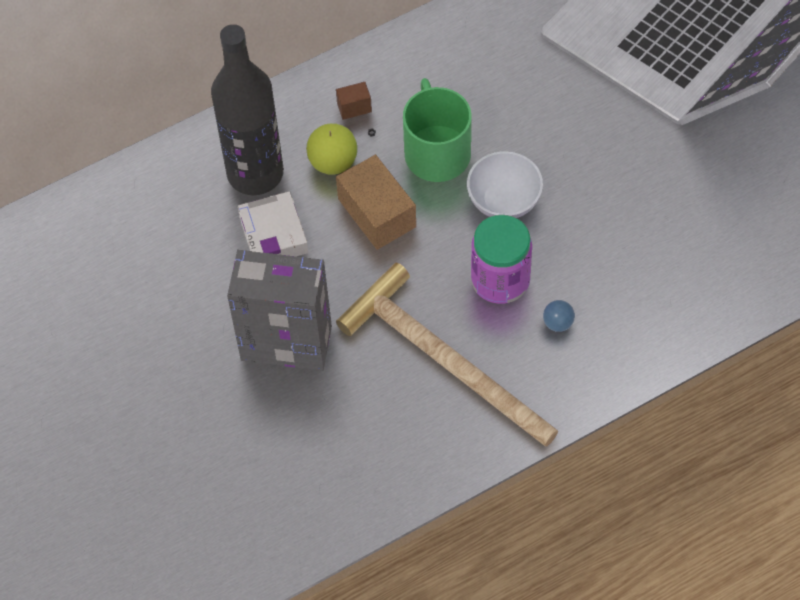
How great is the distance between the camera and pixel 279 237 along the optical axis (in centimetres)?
256.2

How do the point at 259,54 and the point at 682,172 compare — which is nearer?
the point at 682,172

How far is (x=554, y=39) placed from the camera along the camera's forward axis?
272.0cm

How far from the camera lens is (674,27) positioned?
2724 mm

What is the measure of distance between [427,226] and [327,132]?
0.582 feet

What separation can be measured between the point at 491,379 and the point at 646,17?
1.948 feet

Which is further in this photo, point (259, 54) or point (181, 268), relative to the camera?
point (259, 54)

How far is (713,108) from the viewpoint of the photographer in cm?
257.4

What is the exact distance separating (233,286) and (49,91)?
0.622 m

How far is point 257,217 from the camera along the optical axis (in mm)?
2577

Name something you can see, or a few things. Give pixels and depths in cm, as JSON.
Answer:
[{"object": "bowl", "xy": [504, 184], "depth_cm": 262.0}, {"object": "hammer", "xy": [439, 351], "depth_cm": 248.2}]

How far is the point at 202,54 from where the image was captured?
9.699ft

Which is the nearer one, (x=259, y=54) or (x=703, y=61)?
(x=703, y=61)

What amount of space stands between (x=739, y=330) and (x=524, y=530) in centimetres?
96.7

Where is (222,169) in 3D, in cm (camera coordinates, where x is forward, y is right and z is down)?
(264.8, -23.4, -17.2)

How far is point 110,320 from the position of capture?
2.543 m

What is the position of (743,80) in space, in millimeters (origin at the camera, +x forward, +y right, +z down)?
(2550, 436, -279)

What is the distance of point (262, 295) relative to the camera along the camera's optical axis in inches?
92.93
